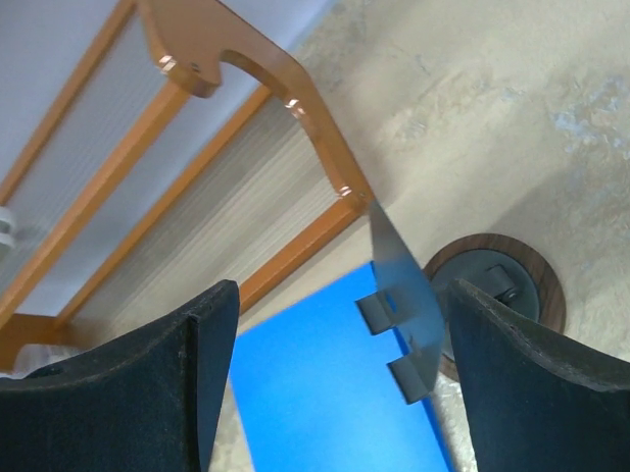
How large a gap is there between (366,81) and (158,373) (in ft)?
1.102

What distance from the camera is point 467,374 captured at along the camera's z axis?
0.401 ft

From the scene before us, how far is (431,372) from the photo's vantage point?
20.9cm

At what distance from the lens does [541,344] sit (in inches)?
3.42

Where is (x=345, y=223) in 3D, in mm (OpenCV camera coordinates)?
(24, -9, 337)

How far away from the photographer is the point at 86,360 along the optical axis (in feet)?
0.280

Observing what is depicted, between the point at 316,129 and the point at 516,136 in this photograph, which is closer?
the point at 516,136

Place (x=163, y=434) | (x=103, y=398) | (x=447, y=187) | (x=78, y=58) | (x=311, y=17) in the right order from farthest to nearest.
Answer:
(x=311, y=17) > (x=78, y=58) > (x=447, y=187) > (x=163, y=434) > (x=103, y=398)

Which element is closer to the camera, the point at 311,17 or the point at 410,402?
the point at 410,402

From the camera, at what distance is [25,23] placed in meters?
0.372

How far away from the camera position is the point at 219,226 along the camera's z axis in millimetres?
452

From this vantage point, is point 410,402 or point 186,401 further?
point 410,402

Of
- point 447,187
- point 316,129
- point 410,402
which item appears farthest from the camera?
point 316,129

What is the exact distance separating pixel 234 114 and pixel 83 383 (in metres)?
0.417

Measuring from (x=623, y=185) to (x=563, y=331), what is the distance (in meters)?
0.087

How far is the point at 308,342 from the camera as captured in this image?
1.082ft

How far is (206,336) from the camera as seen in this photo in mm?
116

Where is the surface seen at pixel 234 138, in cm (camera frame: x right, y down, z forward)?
(-8.0, -9.8, 45.2)

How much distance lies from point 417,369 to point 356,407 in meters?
0.082

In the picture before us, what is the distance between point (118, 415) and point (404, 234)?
0.261 meters

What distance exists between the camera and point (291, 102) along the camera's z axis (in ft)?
1.129

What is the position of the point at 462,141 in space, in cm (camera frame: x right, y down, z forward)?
(10.2, -6.6, 30.1)

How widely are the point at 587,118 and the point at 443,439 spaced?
0.210 m
